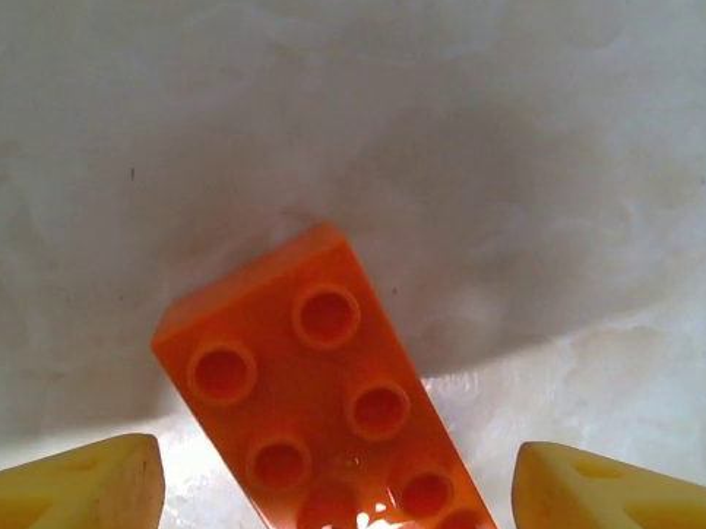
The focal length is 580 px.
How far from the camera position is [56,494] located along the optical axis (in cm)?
7.0

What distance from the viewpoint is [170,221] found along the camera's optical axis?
0.306 feet

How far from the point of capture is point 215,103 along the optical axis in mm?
89

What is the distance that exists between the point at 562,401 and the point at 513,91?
63 millimetres

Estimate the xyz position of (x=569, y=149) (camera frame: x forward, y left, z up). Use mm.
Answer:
(103, -38, 20)

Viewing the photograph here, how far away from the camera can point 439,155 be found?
9.9cm

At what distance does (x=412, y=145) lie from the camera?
9.7 centimetres

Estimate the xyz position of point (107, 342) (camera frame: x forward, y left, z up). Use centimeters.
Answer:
(9.7, 4.2, -1.3)

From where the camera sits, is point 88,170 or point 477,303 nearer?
point 88,170

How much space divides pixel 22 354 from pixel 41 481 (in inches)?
1.20

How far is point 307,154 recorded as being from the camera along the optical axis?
0.094 meters

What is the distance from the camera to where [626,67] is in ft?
0.330

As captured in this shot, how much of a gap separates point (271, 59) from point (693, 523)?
8.6cm

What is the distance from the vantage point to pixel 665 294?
11.6cm

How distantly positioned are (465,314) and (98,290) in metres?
0.065

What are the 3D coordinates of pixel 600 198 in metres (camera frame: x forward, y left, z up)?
(0.107, -0.046, 0.012)

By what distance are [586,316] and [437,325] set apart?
1.21 inches

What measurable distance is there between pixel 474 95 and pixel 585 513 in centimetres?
6.5

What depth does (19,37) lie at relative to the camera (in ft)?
0.266

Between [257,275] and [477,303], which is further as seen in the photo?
[477,303]

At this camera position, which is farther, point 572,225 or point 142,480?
point 572,225
